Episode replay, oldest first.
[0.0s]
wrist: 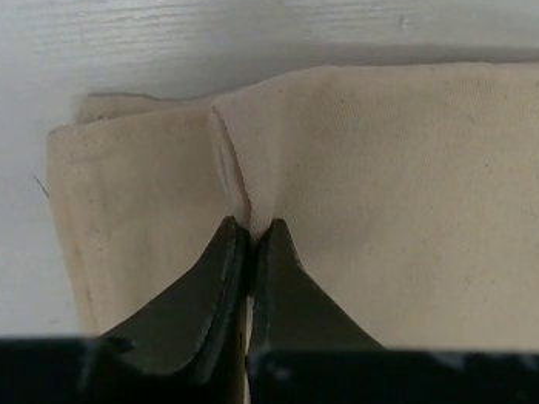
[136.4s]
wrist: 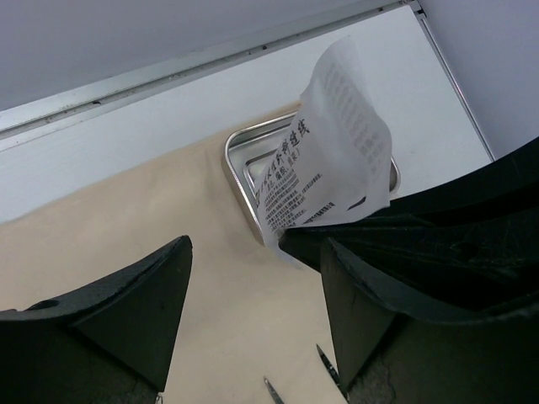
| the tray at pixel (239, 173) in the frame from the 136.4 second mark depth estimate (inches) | 17 |
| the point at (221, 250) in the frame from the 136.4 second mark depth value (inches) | 16 |
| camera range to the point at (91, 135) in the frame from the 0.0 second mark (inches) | 7 |
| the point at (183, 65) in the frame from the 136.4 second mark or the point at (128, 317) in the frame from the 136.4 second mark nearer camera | point at (128, 317) in the frame from the 136.4 second mark |
